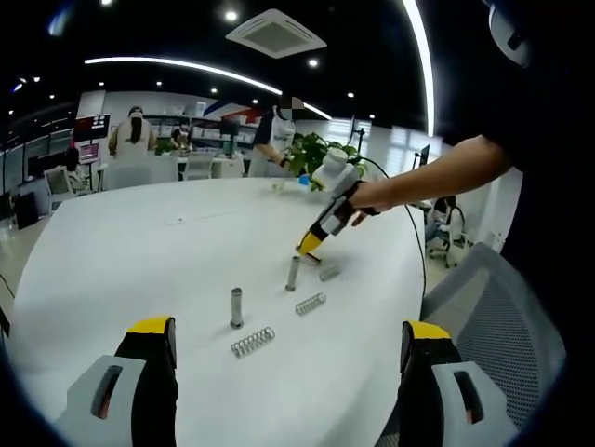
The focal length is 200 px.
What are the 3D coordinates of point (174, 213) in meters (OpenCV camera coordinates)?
(-0.362, -0.055, 0.520)

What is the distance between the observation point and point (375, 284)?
354mm

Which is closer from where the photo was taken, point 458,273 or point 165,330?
point 165,330

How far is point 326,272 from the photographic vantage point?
1.175 ft

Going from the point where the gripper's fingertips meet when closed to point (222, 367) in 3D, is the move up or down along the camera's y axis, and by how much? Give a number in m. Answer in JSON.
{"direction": "down", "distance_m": 0.081}

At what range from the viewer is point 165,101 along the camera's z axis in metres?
3.24

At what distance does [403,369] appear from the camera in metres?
0.07

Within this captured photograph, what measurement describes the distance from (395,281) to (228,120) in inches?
163.06

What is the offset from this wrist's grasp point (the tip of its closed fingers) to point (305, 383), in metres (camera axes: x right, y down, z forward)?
(0.009, 0.096, 0.042)

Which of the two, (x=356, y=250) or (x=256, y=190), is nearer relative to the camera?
(x=356, y=250)

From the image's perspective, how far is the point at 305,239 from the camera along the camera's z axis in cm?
36.3

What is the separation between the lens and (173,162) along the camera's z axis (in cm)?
99.3

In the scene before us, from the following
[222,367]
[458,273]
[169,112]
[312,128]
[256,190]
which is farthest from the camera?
[312,128]

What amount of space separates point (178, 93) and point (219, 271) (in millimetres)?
5373

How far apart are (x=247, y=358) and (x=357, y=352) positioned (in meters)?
0.13

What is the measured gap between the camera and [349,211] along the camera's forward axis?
33.4 centimetres

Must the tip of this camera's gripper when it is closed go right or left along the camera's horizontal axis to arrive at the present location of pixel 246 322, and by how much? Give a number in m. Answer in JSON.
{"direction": "left", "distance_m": 0.062}

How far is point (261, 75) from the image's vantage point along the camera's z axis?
342.4cm

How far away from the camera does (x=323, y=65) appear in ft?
8.88

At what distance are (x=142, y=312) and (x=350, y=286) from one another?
1.113 ft

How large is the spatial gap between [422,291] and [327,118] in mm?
5542

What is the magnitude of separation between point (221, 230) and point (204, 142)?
16.653 ft

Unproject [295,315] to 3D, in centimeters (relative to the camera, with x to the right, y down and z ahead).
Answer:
(0.3, 11.5, 25.4)

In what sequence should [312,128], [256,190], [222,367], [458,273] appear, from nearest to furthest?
[222,367] → [458,273] → [256,190] → [312,128]

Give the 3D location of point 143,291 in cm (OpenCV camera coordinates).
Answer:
(-22.3, 8.9, 22.2)

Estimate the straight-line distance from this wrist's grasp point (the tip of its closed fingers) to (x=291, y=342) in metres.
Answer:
0.12

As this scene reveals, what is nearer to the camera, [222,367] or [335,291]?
[222,367]
